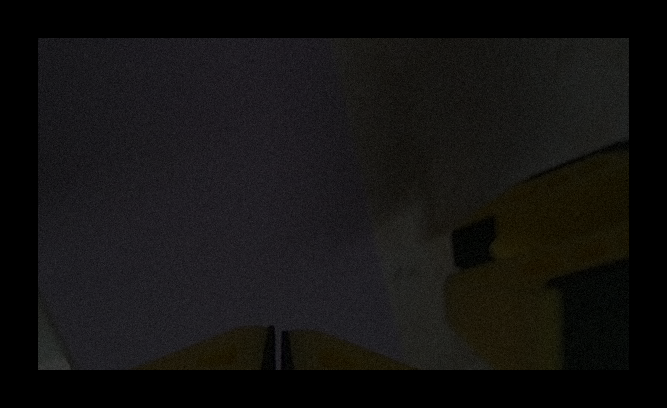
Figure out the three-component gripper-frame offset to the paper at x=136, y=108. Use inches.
1.3 inches to the left; 0.8 inches up; 2.2 inches forward.
